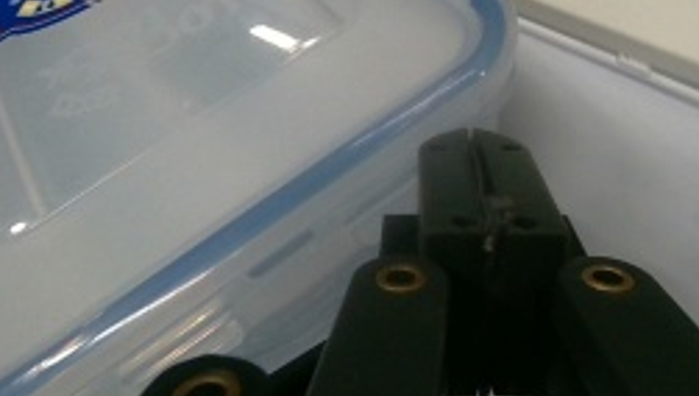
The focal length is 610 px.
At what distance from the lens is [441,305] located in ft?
0.225

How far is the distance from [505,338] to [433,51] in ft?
0.381

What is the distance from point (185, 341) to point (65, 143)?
8.1 cm

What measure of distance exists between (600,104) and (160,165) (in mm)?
132

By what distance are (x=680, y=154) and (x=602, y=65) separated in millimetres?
36

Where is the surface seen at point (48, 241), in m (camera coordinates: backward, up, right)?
(-0.186, -0.012, -0.087)

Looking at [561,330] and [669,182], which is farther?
[669,182]

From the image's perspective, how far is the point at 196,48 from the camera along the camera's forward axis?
0.204 m

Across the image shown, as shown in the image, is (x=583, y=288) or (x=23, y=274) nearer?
(x=583, y=288)

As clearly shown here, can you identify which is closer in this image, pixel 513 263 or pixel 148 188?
pixel 513 263

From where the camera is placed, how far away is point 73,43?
0.720ft

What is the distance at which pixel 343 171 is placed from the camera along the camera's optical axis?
0.165 m

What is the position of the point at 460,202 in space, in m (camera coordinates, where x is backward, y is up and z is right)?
(-0.085, -0.001, 0.016)

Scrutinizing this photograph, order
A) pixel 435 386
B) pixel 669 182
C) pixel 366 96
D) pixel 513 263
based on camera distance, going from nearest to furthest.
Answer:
pixel 435 386 → pixel 513 263 → pixel 669 182 → pixel 366 96

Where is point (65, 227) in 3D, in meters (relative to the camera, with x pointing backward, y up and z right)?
(-0.186, -0.008, -0.082)

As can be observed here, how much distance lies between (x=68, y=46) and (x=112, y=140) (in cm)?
4.9

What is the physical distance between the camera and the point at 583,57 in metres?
0.177

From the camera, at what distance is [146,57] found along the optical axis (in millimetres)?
208

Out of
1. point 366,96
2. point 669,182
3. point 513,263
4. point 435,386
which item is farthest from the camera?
point 366,96

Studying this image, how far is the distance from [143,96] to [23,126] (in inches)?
1.66

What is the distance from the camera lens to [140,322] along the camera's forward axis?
159mm

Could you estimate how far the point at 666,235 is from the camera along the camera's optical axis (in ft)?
0.486

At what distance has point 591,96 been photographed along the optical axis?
0.562 ft
